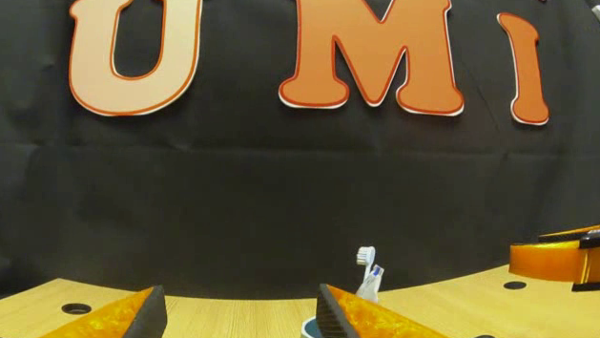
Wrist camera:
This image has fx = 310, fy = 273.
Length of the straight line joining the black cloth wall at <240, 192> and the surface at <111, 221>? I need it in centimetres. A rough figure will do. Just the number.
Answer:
26
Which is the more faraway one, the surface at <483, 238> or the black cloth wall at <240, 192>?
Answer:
surface at <483, 238>
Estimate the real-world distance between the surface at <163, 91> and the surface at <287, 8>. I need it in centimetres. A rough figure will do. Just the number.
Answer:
27
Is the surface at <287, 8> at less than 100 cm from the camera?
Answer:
Yes.
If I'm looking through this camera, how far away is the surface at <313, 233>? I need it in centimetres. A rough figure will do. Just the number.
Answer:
54
